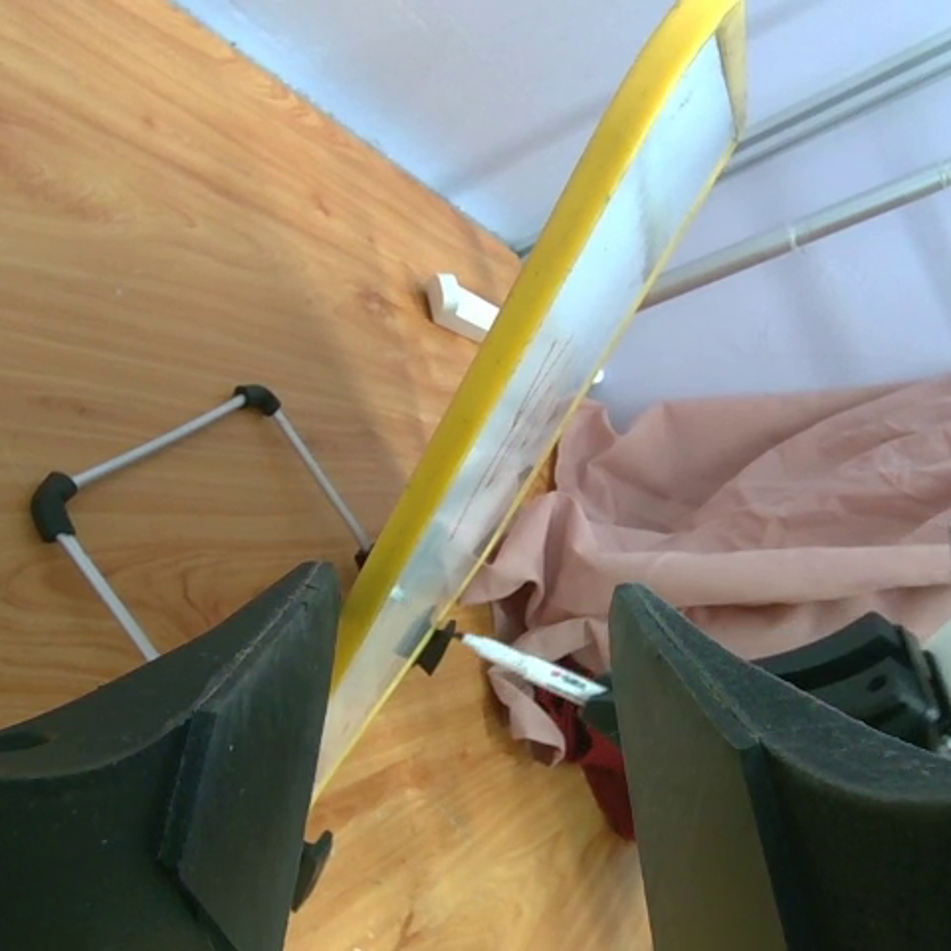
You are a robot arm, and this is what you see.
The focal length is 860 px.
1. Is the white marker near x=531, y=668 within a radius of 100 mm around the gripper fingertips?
no
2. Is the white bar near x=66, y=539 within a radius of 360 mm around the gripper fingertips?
yes
